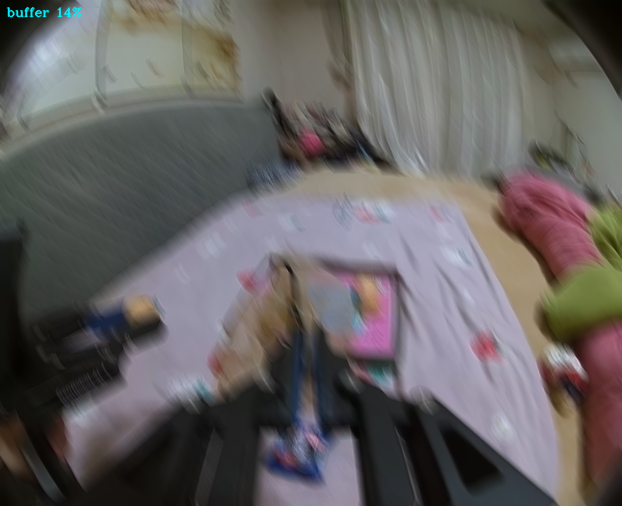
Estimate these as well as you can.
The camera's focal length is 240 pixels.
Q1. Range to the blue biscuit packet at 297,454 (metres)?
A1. Approximately 0.22 m

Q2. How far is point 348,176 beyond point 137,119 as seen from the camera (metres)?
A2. Approximately 0.77 m

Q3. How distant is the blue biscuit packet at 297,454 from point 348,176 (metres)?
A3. Approximately 1.42 m

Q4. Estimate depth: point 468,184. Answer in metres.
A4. Approximately 1.21 m

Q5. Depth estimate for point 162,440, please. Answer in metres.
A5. Approximately 0.05 m

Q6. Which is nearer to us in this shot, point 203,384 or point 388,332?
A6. Point 203,384

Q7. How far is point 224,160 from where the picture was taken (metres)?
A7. Approximately 1.11 m

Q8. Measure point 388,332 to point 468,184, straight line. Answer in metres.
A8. Approximately 1.38 m

